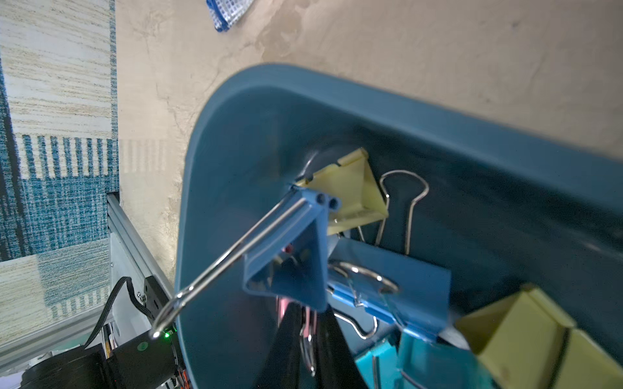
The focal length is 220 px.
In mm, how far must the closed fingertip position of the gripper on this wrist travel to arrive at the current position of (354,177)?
62

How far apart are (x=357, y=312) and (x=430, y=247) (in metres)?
0.057

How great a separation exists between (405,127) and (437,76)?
0.234 feet

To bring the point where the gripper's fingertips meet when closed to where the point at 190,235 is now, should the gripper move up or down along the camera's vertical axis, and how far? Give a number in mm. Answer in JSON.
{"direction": "up", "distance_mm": 32}

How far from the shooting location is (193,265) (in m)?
0.113

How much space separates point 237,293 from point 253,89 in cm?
12.2

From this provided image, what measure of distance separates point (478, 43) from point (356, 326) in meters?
0.136

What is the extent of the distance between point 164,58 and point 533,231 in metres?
0.309

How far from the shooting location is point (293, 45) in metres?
0.132

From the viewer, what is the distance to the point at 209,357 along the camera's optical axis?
0.129m

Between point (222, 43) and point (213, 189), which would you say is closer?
point (213, 189)

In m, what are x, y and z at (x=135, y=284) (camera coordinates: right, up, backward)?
(-0.304, -0.151, -0.386)

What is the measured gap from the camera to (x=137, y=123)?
298mm

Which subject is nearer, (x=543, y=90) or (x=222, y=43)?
(x=543, y=90)

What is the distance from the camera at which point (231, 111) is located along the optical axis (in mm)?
79

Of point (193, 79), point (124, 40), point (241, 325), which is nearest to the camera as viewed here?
point (241, 325)

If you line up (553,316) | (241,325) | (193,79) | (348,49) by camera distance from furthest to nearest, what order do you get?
(193,79) > (241,325) > (348,49) > (553,316)

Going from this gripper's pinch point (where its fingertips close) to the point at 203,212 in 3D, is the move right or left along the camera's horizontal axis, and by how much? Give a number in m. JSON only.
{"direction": "left", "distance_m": 0.050}

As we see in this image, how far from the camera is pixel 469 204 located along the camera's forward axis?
0.088 metres

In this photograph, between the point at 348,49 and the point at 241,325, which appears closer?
the point at 348,49

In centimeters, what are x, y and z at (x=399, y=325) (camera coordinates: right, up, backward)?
(3.8, -5.2, -9.1)

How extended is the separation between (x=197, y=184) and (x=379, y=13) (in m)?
0.111

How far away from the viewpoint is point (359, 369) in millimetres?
62

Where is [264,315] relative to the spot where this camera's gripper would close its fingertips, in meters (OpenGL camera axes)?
(-0.032, -0.032, -0.064)

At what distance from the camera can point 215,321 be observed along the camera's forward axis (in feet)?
0.437

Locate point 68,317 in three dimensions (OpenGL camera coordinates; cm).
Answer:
(-53.5, -26.2, -48.9)

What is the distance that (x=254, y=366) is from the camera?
62 mm
